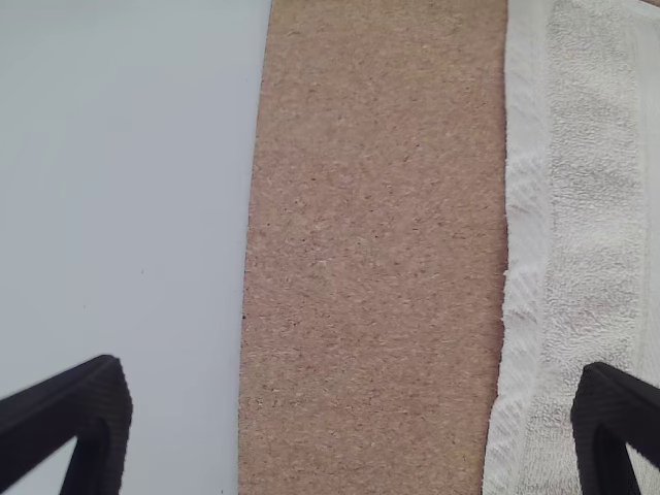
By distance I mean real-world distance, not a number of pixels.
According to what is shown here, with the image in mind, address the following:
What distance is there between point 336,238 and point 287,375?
5.5cm

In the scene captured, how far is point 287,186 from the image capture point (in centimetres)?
21.6

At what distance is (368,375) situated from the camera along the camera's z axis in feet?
0.695

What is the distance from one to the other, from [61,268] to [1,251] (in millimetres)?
38

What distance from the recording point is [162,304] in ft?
0.702

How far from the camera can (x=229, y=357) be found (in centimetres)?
21.3

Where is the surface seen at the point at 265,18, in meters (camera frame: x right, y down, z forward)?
(-0.038, -0.102, 0.221)

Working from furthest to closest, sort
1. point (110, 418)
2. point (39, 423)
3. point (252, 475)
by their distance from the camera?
1. point (252, 475)
2. point (110, 418)
3. point (39, 423)

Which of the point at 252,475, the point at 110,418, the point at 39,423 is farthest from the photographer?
the point at 252,475

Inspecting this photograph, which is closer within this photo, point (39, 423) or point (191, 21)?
point (39, 423)

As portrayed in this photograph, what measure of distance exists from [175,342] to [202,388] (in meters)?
0.021

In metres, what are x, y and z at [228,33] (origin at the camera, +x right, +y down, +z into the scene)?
(-0.054, -0.095, 0.220)

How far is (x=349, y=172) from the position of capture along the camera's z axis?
0.216m

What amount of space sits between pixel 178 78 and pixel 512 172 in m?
0.142

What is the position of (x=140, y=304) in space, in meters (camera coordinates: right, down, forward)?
(-0.086, 0.019, 0.214)

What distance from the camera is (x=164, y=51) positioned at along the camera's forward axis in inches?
8.63

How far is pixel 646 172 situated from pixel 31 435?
0.787 ft

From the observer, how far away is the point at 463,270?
0.703 feet

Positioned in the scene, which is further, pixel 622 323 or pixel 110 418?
pixel 622 323

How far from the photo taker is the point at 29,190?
215 mm

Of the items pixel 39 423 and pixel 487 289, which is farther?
pixel 487 289

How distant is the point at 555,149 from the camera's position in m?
0.217

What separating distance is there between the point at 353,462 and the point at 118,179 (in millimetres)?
149
